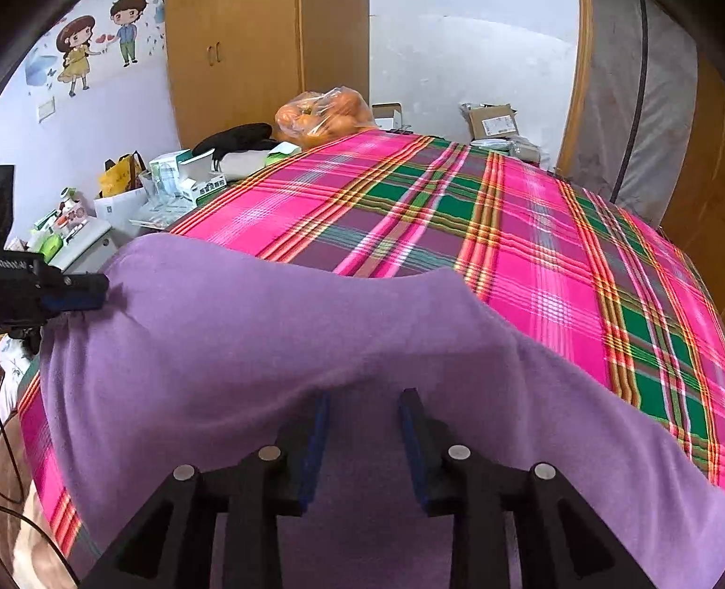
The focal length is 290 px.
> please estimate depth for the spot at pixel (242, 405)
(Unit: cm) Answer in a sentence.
From the lens, the spot at pixel (242, 405) is about 11.4 cm away.
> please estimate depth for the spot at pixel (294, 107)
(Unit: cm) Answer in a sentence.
Along the camera's viewing axis, the spot at pixel (294, 107) is 70.5 cm out.
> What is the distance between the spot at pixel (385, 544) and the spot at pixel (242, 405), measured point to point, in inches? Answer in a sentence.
The distance of the spot at pixel (385, 544) from the spot at pixel (242, 405) is about 3.3 in.
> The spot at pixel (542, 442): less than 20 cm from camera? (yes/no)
Yes.
